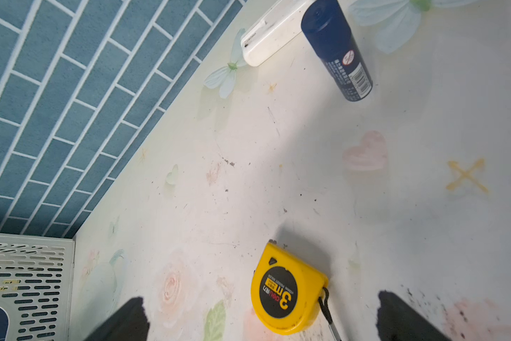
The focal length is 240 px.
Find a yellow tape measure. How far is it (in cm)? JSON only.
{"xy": [288, 285], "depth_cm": 18.6}
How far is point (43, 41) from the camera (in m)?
0.36
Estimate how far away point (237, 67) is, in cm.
36.1
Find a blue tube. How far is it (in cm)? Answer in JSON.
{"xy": [326, 28], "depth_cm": 15.1}
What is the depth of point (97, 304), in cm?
42.9
